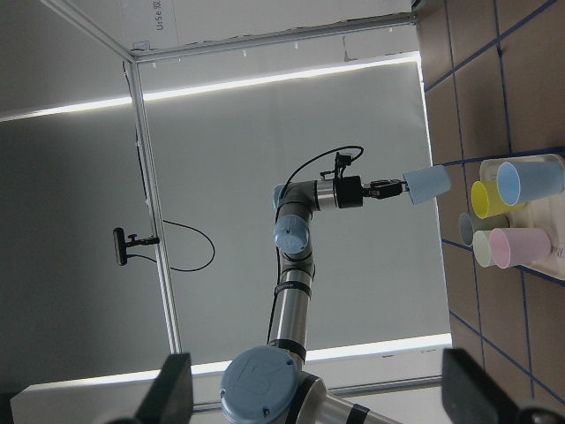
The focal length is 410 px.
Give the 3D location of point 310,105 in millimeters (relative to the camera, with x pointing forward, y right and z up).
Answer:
(2414, 152, 626)

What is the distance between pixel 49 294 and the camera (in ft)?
8.32

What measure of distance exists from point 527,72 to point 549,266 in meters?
0.36

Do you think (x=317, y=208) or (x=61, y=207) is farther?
(x=61, y=207)

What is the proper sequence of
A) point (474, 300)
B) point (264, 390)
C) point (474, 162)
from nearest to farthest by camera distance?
point (264, 390), point (474, 162), point (474, 300)

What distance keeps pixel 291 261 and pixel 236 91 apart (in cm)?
172.4

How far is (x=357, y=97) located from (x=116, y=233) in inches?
64.10

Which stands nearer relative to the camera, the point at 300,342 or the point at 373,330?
the point at 300,342

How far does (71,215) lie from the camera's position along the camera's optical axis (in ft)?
8.18

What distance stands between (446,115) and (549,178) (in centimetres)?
52.5

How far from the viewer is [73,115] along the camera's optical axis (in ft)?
8.04

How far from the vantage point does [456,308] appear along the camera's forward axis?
1275 millimetres

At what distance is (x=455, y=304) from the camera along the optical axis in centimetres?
128.0

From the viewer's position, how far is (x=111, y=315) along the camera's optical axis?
251.7 centimetres

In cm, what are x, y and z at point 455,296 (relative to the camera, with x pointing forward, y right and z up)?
(127.9, 53.2, -26.3)

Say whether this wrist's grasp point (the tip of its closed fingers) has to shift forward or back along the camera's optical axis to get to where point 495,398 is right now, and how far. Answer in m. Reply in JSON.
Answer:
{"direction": "back", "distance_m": 0.047}

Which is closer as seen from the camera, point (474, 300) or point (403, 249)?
point (474, 300)

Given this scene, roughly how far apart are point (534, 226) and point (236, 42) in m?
1.03

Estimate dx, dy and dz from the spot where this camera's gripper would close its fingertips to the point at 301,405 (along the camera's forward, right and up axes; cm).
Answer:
(40.2, 1.2, -20.6)

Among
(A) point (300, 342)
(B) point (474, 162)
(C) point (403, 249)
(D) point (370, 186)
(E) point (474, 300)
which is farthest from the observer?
(C) point (403, 249)

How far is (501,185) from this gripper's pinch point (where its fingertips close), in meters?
0.70

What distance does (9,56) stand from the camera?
2451mm

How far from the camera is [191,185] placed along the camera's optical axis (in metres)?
2.48

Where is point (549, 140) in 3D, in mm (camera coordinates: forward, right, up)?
(716, 465, 126)

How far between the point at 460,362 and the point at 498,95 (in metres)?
0.88

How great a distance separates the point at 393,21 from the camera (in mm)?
1311

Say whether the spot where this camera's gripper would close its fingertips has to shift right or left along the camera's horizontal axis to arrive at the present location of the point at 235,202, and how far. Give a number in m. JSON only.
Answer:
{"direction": "left", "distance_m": 0.307}
